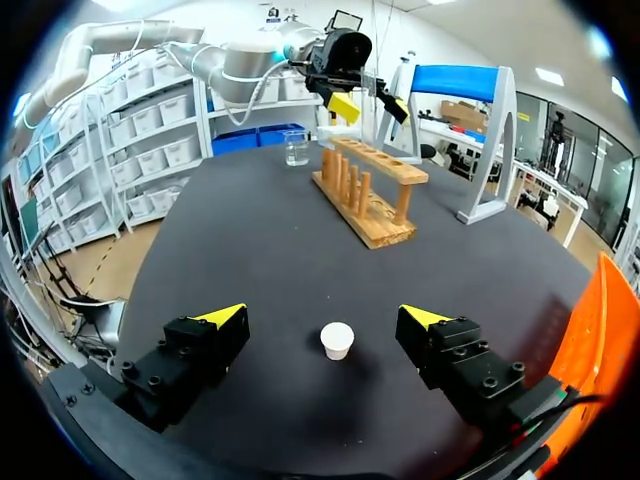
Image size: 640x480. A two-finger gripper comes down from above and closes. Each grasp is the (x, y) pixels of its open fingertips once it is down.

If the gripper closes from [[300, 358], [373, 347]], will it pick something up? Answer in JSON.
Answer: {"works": true}

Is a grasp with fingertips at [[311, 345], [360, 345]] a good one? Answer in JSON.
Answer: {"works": true}

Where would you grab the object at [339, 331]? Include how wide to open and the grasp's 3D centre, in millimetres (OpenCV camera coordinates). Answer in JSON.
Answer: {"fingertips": [[306, 345], [366, 348]], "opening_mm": 43, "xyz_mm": [9, 83, 137]}

